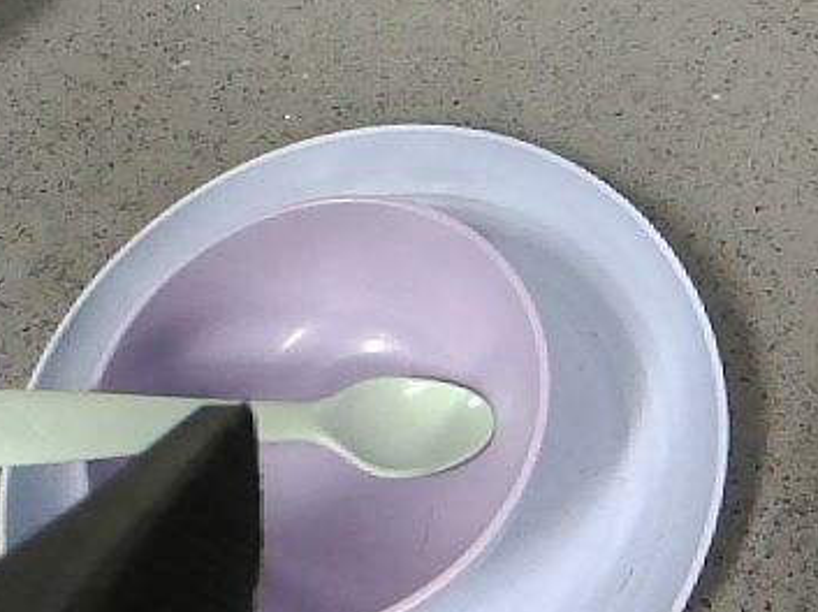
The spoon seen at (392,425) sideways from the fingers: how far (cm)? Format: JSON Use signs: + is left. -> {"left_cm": 5.1}
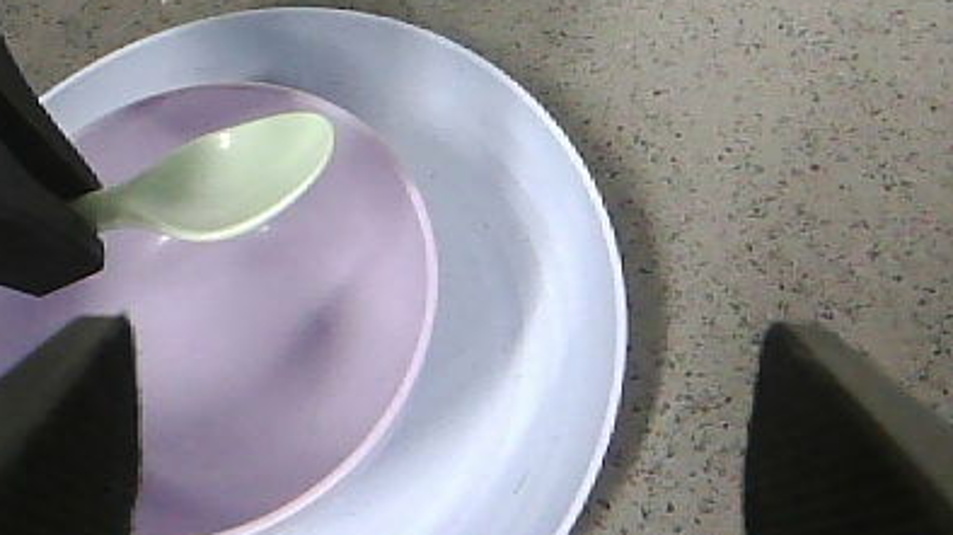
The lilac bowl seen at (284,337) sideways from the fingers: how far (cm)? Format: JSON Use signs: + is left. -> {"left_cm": 4.9}
